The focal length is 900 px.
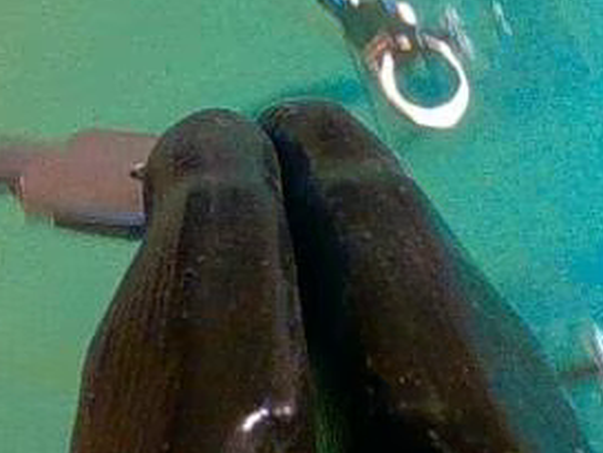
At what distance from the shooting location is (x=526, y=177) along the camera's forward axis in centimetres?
24.2

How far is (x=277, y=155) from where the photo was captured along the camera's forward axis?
8.7cm

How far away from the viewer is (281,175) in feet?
0.28

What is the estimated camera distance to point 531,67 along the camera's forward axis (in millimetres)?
245

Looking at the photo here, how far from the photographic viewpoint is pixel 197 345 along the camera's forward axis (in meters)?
0.06

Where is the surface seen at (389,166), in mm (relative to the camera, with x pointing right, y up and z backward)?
(8, 6, -83)

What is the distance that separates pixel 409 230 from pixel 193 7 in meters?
0.23

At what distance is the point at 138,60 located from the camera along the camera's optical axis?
0.29m

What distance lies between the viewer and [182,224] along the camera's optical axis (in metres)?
0.07

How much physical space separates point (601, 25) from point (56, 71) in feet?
0.59

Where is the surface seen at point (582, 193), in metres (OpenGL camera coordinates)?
(0.070, 0.009, -0.237)

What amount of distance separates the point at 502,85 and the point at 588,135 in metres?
0.03

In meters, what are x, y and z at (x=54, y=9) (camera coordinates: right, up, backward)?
(-0.091, 0.079, -0.314)

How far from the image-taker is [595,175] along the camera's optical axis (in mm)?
236

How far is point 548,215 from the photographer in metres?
0.24
